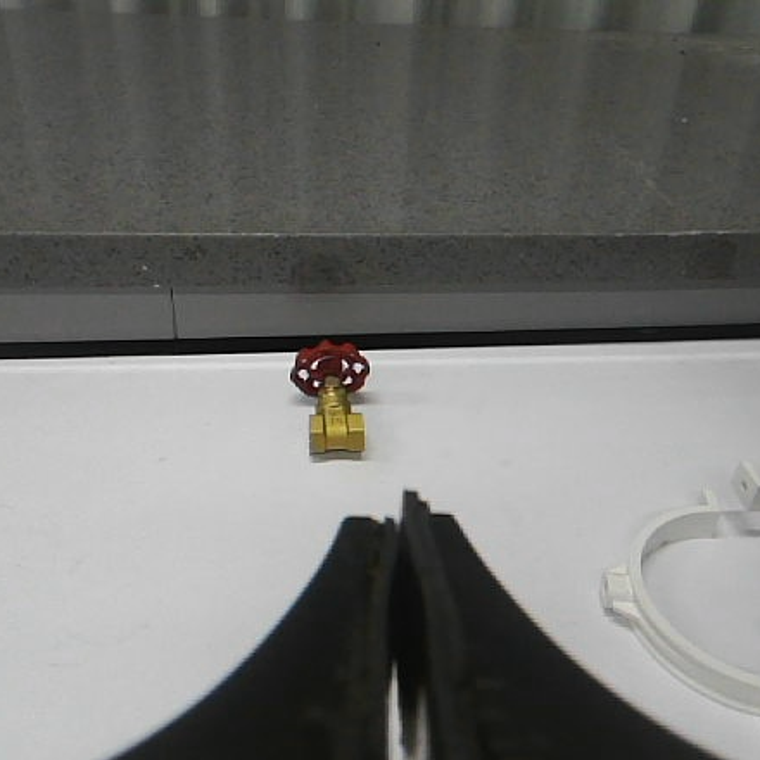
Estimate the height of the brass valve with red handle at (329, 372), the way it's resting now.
I'd say 3.5 cm.

